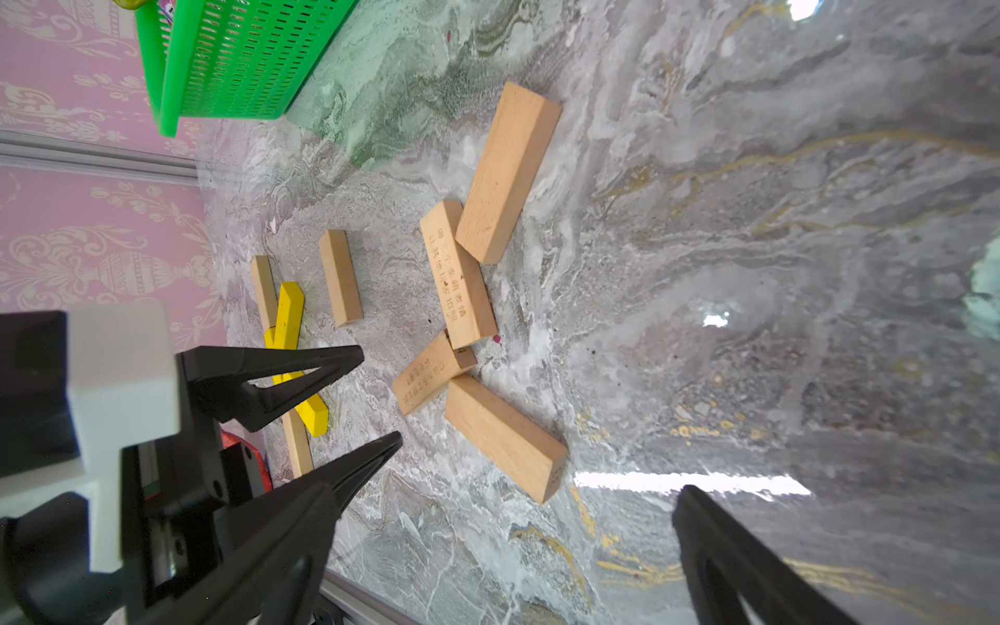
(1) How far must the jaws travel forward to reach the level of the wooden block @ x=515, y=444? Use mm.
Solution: 65 mm from the fingertips.
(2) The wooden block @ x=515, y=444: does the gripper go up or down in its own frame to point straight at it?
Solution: It's down.
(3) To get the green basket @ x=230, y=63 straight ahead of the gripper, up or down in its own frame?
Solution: Move the gripper up.
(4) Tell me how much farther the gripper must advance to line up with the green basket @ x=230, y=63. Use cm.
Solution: About 24.6 cm.
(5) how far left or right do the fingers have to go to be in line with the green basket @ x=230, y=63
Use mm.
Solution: Just about 204 mm left.
